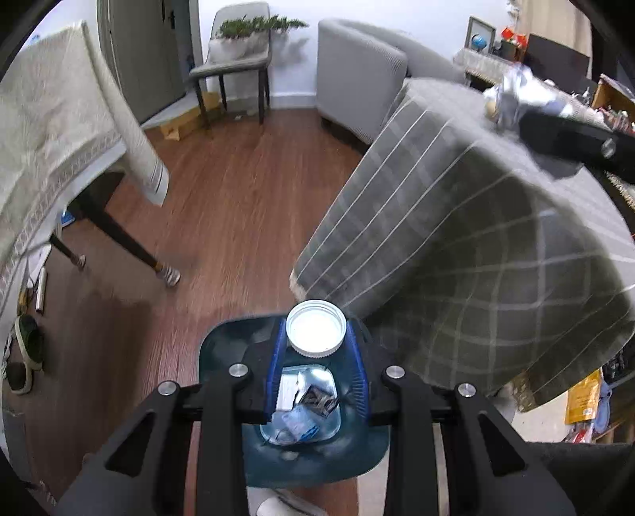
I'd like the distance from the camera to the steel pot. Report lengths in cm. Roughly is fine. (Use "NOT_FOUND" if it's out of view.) NOT_FOUND
Camera-to-point (372, 203) range? Report lengths in cm. Roughly is fine. Approximately 27 cm.
Give a pixel on the white plastic lid, and its distance along the optical axis in cm. (Use "NOT_FOUND" if it's out of view.) (316, 328), 13 cm
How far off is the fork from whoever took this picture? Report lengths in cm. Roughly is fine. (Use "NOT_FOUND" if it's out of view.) NOT_FOUND
Okay, point (255, 79) versus point (474, 94): which one's closer to the camera? Point (474, 94).
Range to the open dark teal trash bin? Report lengths in cm. Roughly is fine. (Use "NOT_FOUND" if it's out of view.) Approximately 33 cm.
